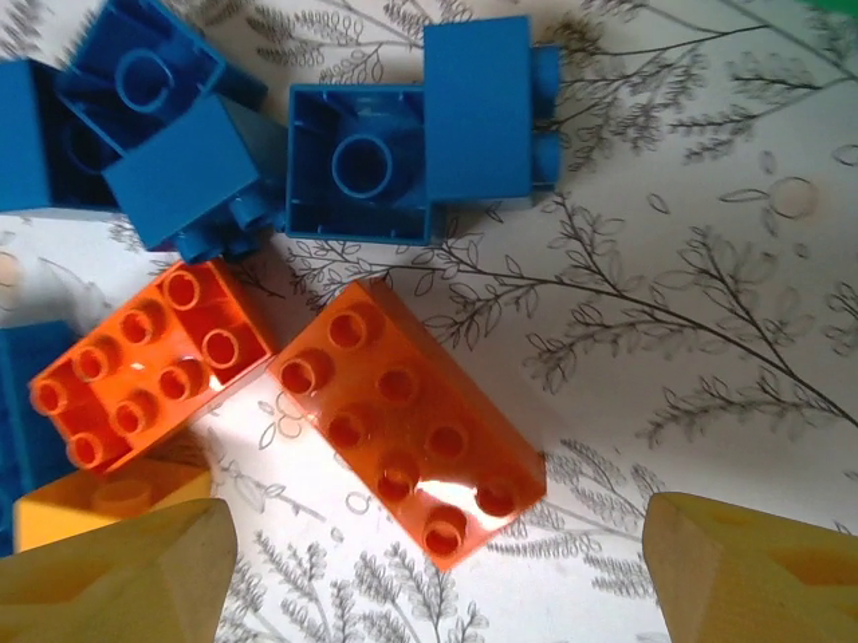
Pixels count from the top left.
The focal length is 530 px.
1. To line the long red-orange brick at 404,422 up horizontally with the shorter red-orange brick at 141,382 in the image, which way should it slide, left or right?
[A] left
[B] right
A
2. In a 1x2 grid whose cells are indexed by increasing x, which cell contains the shorter red-orange brick at 141,382, column 1 or column 0?
[A] column 0
[B] column 1
A
